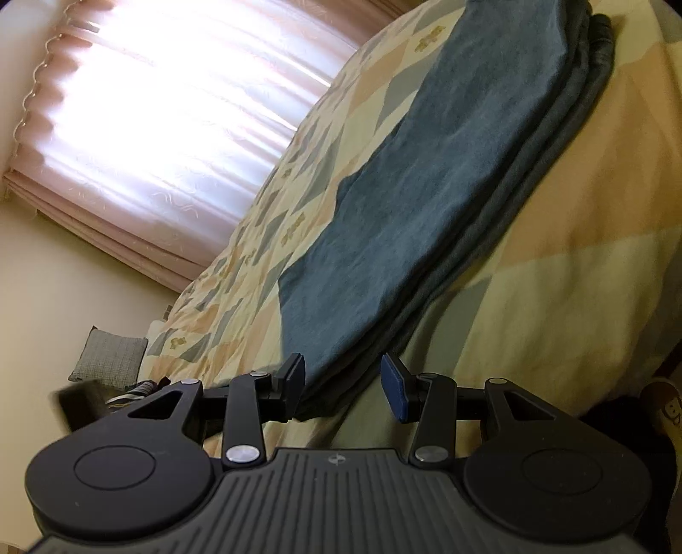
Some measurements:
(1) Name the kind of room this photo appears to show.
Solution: A bedroom
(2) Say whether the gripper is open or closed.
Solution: The gripper is open.
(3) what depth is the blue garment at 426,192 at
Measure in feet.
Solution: 0.8 feet.
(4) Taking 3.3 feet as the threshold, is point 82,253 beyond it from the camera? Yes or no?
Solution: Yes.
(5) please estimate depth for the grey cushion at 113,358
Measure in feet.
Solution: 4.4 feet.
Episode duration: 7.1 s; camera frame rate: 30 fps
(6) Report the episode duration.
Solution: 7.1 s
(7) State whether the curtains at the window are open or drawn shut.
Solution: Drawn shut
